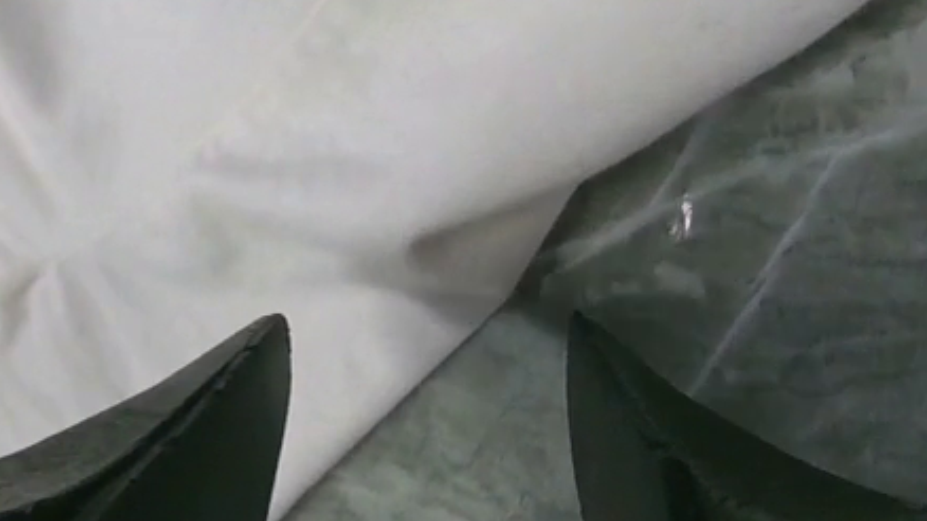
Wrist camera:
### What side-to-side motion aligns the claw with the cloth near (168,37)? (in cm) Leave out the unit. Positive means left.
5.6

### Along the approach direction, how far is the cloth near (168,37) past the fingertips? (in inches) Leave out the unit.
2.5

